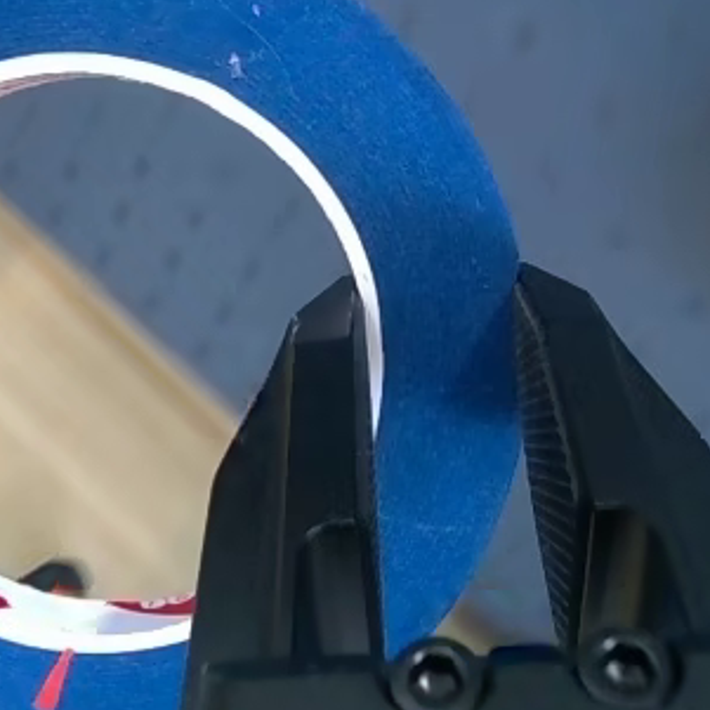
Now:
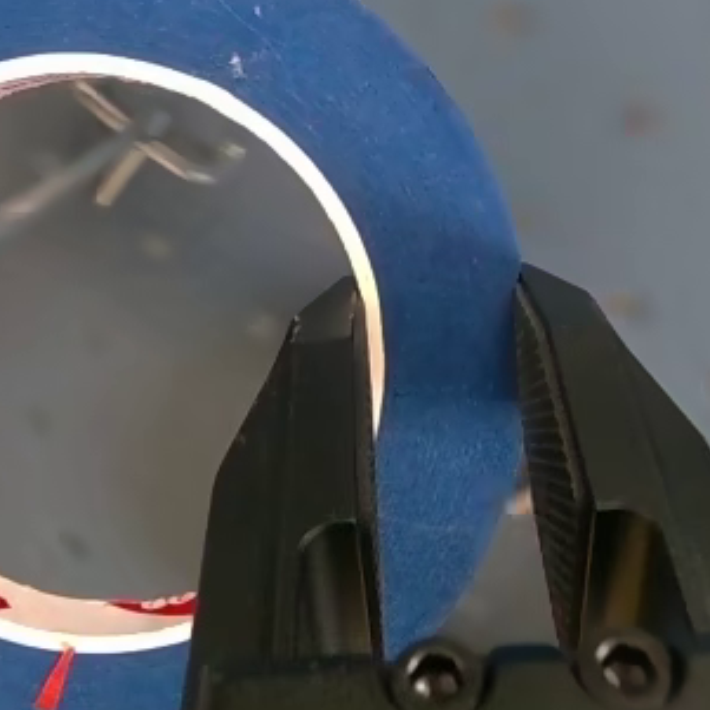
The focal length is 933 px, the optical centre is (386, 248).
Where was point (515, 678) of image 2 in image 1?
on the gripper
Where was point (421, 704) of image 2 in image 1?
on the gripper
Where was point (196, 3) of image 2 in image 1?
moved
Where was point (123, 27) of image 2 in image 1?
moved
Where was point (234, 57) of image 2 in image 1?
moved
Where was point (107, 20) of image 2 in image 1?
moved
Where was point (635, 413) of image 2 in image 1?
on the gripper
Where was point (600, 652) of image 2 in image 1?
on the gripper
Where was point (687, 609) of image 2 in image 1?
on the gripper
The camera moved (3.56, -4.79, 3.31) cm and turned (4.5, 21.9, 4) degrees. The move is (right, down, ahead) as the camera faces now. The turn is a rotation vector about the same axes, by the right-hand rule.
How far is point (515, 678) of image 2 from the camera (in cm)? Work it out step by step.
Match in image 1: it moves with the camera, so can't triangulate
Estimated depth ≈ 6.6 cm
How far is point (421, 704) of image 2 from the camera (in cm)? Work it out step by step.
Match in image 1: it moves with the camera, so can't triangulate
Estimated depth ≈ 6.4 cm
